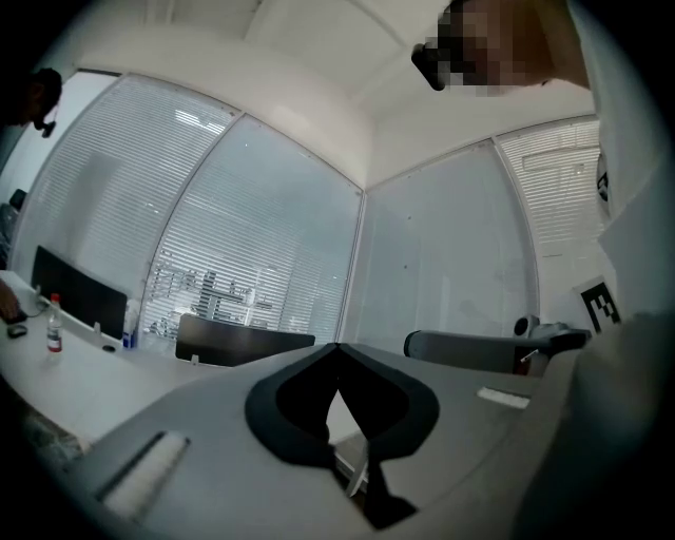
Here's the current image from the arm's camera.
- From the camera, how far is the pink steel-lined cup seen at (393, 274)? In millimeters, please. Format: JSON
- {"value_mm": null}
